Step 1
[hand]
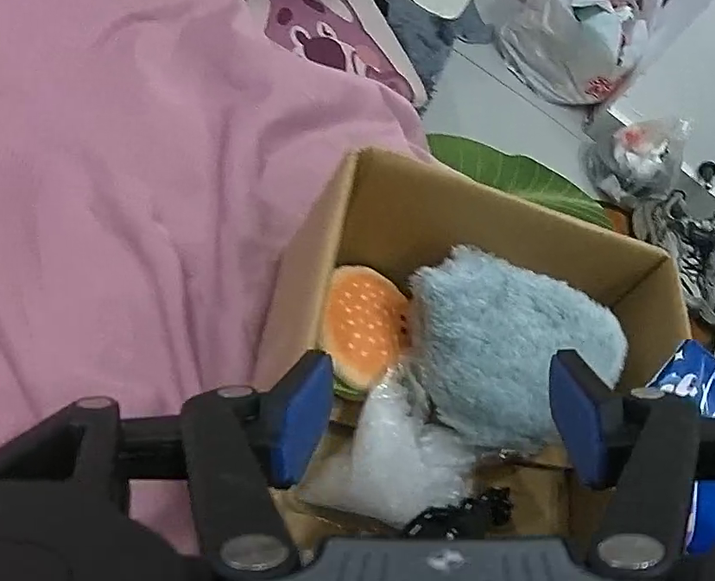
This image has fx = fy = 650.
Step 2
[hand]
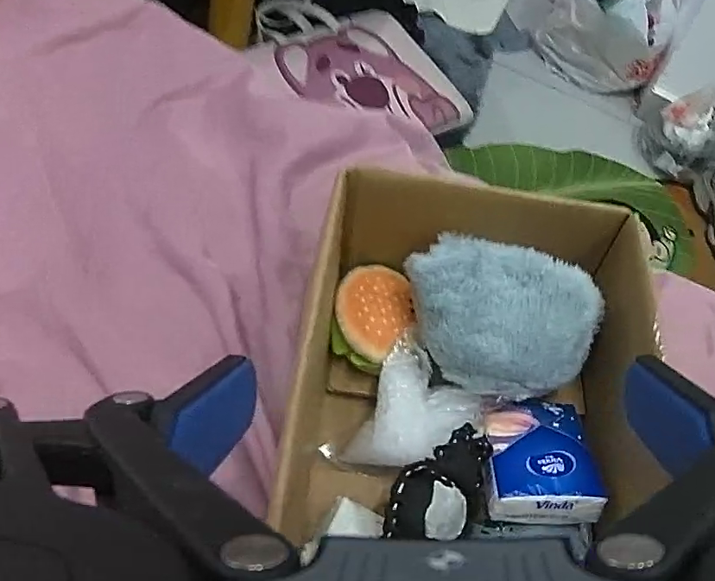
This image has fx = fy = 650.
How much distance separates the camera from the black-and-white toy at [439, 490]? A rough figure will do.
Roughly 269 mm.
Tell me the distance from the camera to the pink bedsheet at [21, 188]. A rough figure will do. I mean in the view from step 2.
Roughly 370 mm.
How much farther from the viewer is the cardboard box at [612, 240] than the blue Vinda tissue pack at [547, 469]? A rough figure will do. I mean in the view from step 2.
Roughly 44 mm.
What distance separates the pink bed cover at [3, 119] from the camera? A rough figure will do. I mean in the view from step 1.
Roughly 279 mm.
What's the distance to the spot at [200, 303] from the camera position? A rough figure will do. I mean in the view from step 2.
Roughly 358 mm.
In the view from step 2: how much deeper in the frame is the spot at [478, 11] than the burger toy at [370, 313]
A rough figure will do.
Roughly 1047 mm.
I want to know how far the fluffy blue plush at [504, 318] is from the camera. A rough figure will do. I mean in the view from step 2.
Roughly 288 mm.
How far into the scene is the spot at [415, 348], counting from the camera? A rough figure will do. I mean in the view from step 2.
Roughly 309 mm.
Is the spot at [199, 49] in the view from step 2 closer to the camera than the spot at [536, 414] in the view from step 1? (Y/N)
N.
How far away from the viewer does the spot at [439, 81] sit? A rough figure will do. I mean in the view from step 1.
Roughly 1188 mm.
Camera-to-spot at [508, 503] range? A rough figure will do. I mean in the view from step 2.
Roughly 268 mm.
